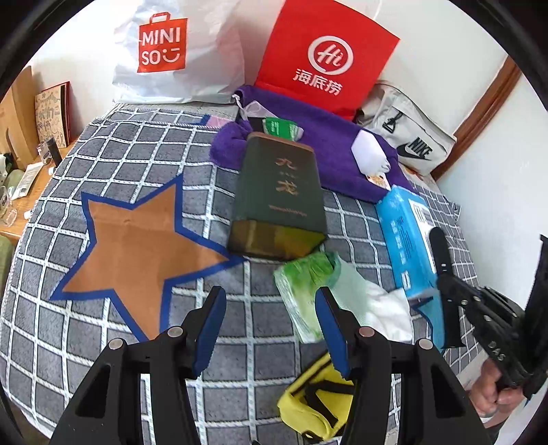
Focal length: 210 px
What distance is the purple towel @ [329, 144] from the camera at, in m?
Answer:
0.357 m.
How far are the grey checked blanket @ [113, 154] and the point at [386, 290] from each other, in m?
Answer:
0.405 m.
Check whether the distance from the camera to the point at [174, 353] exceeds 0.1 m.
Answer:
Nope.
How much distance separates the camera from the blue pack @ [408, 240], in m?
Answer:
0.234 m.
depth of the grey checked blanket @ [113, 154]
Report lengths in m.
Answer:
0.208 m.
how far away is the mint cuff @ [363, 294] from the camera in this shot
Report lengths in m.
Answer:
0.202 m.
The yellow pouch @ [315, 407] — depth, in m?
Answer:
0.130 m.
